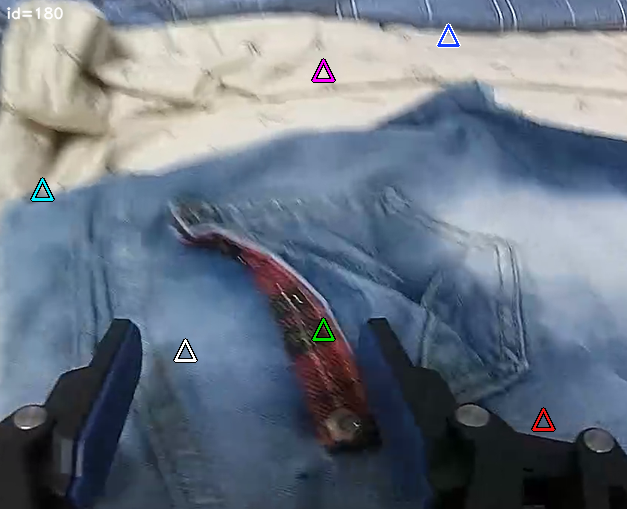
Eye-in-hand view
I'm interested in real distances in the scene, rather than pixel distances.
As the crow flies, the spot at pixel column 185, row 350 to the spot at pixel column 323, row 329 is 1.7 in.
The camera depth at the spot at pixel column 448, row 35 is 14.6 in.
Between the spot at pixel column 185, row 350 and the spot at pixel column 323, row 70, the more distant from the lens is the spot at pixel column 323, row 70.
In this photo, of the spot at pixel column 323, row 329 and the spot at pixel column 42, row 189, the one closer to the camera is the spot at pixel column 323, row 329.
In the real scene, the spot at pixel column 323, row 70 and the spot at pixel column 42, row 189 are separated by 9.1 in, point to point.
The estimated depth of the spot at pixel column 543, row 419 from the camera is 5.4 in.
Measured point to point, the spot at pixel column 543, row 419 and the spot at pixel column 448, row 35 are 13.6 in apart.
